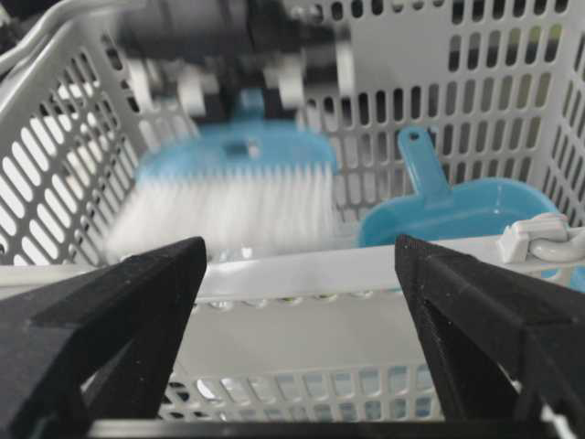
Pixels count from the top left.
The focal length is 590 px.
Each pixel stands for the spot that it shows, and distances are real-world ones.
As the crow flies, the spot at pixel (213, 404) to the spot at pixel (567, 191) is 312 mm.
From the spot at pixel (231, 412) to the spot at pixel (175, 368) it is 58 mm.
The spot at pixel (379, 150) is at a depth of 517 mm.
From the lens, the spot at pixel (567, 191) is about 456 mm away.
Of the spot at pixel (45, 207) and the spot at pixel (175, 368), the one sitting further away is the spot at pixel (45, 207).
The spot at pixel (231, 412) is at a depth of 335 mm.
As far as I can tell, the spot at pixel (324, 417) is 346 mm from the camera.
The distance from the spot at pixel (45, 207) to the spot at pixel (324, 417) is 216 mm.
